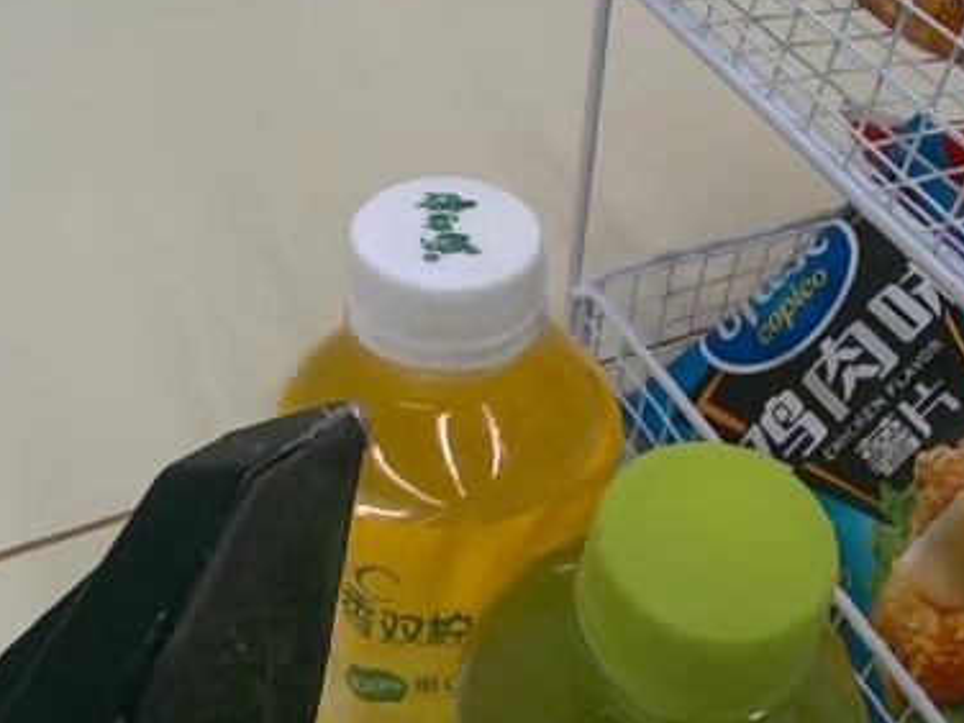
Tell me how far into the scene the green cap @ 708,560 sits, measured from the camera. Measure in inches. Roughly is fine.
4

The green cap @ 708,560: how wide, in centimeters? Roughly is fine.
3

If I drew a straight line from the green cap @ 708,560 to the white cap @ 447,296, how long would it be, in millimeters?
55

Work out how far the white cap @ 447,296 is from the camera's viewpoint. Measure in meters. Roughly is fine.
0.14

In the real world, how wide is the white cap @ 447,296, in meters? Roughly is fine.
0.03

